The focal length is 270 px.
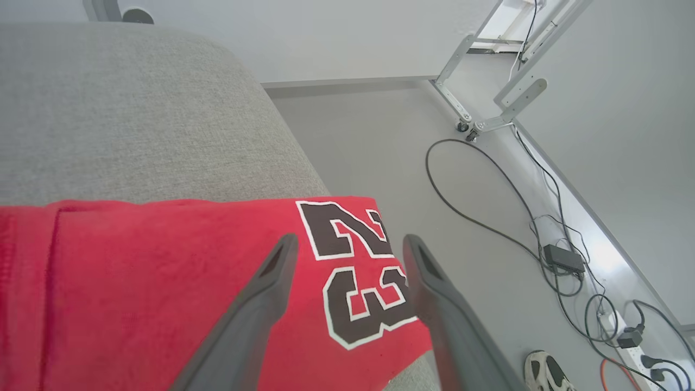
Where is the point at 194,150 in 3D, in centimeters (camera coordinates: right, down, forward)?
(-12.0, -3.6, 21.1)

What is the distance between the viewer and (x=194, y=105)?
0.239 m

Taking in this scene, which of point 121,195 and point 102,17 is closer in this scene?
point 121,195

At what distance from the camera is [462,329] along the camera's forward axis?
7.0 centimetres

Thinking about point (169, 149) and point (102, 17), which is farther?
point (102, 17)

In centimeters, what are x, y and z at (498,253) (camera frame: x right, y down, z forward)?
(36.2, 13.8, 63.4)

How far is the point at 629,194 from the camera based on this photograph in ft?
2.194

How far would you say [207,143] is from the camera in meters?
0.221

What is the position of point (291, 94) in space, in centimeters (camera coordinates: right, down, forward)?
(-14.2, -26.2, 69.9)

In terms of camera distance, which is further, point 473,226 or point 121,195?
point 473,226

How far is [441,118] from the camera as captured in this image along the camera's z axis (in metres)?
0.854

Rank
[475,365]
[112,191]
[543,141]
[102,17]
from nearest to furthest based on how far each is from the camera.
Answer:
[475,365]
[112,191]
[102,17]
[543,141]

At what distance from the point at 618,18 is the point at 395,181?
25.86 inches

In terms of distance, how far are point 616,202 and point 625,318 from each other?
0.299 metres

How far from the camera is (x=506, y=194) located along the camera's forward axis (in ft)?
2.463

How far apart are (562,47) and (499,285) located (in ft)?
2.142

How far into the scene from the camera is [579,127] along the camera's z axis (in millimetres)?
708

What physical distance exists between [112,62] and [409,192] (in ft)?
1.849

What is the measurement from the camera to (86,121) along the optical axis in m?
0.192

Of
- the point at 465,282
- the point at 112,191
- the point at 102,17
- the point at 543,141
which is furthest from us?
the point at 543,141

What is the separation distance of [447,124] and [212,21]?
676 mm

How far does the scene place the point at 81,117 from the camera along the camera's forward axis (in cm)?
19.3

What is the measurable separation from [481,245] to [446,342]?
25.09 inches
